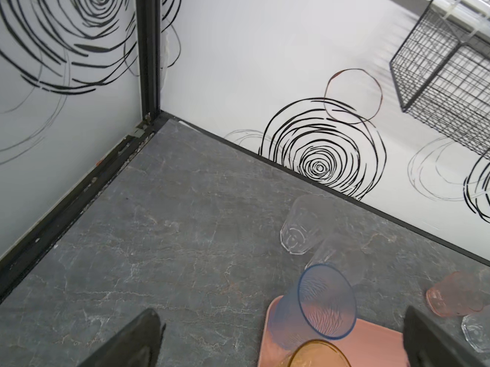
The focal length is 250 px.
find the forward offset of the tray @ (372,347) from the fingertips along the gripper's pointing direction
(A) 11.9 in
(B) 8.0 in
(B)
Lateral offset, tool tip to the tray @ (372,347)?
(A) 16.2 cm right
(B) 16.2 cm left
(A)
